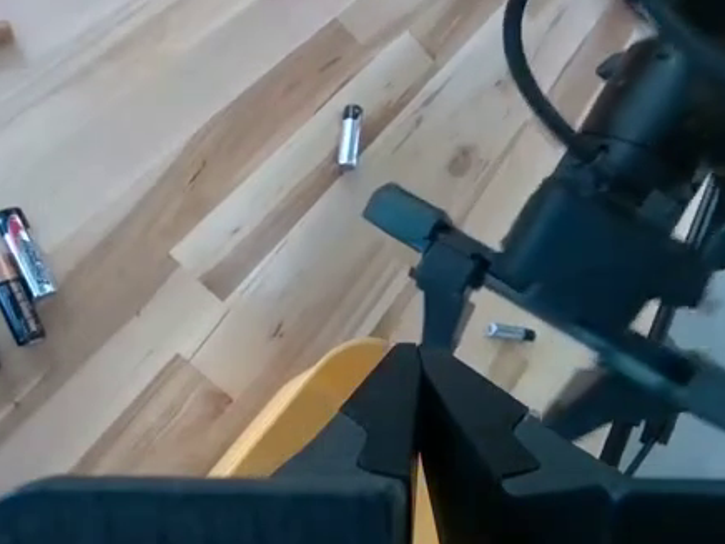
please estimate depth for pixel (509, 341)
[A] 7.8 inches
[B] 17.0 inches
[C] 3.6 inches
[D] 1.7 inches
B
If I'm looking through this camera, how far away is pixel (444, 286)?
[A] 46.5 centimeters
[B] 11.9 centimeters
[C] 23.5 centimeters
C
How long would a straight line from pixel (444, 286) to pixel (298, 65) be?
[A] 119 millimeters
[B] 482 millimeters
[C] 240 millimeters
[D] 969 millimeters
C
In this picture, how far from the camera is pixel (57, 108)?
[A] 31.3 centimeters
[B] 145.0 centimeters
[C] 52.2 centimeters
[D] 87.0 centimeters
A
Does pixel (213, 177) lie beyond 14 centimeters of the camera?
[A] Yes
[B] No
A
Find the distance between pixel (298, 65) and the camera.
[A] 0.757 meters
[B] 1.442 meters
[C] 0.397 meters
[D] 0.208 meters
C
